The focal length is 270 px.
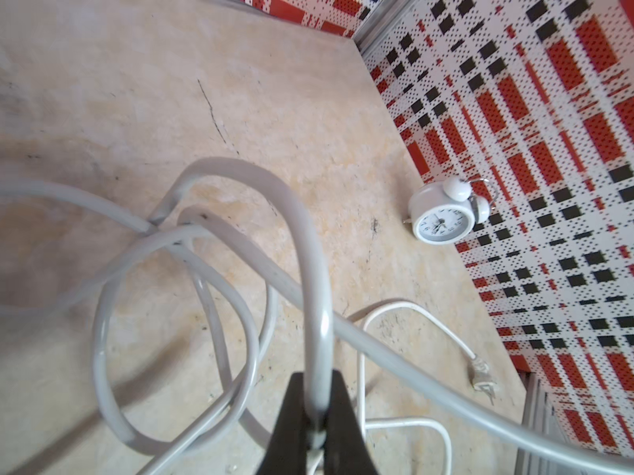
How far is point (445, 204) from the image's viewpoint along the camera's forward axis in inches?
14.05

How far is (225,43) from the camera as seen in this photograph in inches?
11.82

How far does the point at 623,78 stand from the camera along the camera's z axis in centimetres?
36.8

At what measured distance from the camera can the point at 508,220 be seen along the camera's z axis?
50.6cm

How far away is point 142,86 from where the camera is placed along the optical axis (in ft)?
0.74

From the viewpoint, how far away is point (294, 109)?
1.119 ft

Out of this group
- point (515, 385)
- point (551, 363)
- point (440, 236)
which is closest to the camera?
point (440, 236)

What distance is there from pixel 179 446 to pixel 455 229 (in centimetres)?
39.0

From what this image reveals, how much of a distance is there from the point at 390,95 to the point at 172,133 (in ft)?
1.62

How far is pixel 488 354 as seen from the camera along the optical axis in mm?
458

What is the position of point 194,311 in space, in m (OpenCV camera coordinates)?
(-0.091, 0.052, 0.198)

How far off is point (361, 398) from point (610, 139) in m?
0.50

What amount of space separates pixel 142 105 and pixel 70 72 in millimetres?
46

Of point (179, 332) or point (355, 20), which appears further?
point (355, 20)

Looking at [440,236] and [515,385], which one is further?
[515,385]

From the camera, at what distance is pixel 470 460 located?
1.120ft

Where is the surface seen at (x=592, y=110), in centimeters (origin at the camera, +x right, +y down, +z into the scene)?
(40.5, -17.5, 39.4)

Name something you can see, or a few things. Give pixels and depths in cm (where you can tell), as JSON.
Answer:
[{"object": "grey-white cord", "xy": [312, 288]}, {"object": "floor", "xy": [94, 82], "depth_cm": 20.2}]
